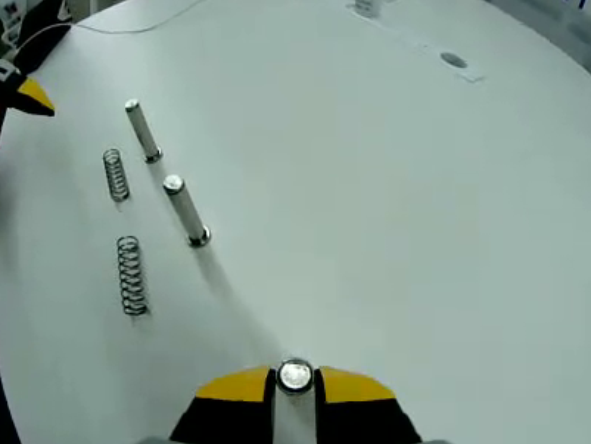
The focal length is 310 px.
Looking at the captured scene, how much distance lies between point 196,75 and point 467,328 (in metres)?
0.349

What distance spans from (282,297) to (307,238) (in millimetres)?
43

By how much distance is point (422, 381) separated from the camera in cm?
15.4

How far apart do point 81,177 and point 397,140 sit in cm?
28.5

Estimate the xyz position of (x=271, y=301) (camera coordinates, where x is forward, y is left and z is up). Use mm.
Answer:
(180, 14, -47)

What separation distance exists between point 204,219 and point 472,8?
805mm

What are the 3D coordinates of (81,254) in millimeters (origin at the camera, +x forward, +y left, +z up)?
(193, 160, -24)

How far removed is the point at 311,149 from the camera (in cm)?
24.6

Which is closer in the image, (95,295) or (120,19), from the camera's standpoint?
(95,295)

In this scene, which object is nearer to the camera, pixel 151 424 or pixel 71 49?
pixel 151 424

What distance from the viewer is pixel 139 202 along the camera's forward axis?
21.7 cm

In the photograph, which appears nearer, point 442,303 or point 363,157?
point 442,303

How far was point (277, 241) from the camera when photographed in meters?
0.202

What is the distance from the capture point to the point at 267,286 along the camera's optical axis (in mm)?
185

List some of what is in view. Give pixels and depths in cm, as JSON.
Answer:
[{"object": "short upright metal pin", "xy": [294, 375], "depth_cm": 11.5}]

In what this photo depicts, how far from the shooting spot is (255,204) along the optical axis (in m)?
0.217

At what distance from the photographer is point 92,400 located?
14.0 centimetres

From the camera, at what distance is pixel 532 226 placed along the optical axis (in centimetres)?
21.1
